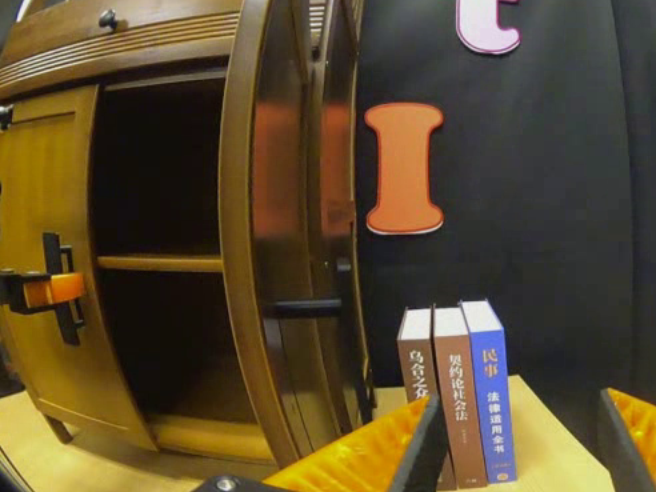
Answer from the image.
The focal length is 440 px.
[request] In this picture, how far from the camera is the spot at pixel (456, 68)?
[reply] It's about 35.1 inches away.
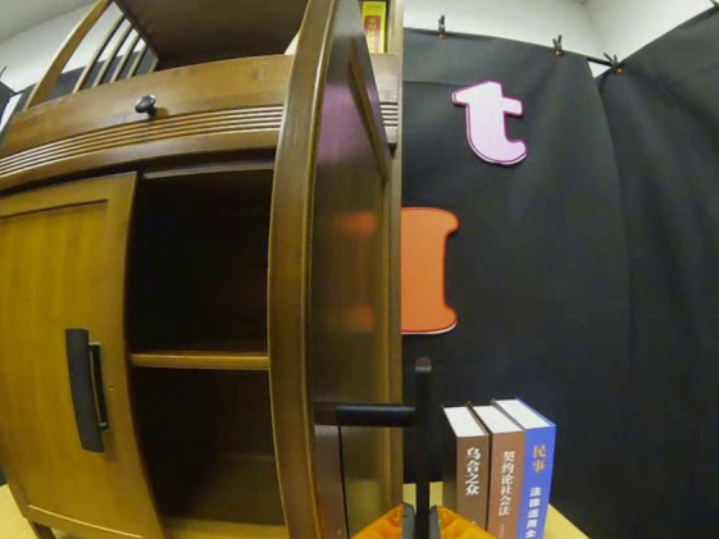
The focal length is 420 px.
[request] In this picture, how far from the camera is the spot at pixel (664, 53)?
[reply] It's about 31.4 inches away.
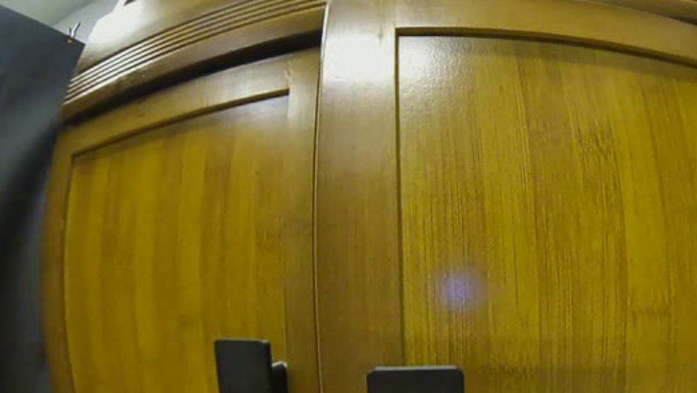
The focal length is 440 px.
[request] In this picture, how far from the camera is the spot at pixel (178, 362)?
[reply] It's about 9.7 inches away.
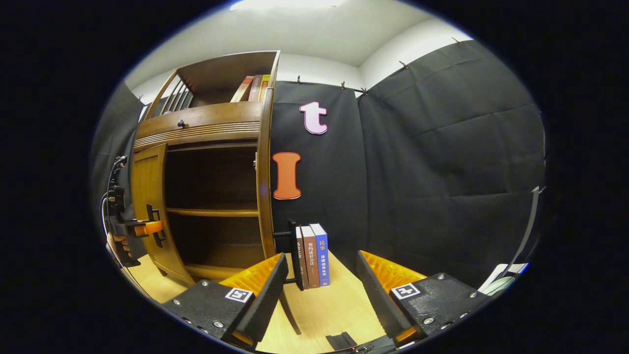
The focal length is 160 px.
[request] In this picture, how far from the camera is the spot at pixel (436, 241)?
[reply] It's about 22.3 inches away.
